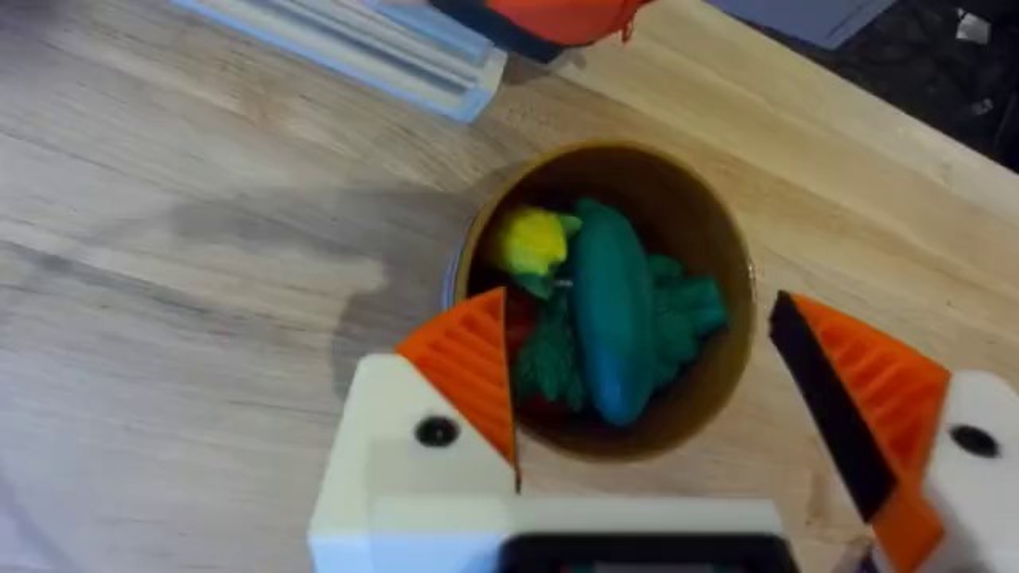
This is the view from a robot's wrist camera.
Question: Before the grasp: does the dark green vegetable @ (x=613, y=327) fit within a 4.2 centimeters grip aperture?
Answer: yes

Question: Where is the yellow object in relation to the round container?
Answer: The yellow object is inside the round container.

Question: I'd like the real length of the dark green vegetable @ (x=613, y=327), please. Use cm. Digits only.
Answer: 9.3

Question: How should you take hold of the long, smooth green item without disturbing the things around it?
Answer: Lower your fingers on either side of its middle, close them gently, and lift it straight up.

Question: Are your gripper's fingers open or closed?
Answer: Open

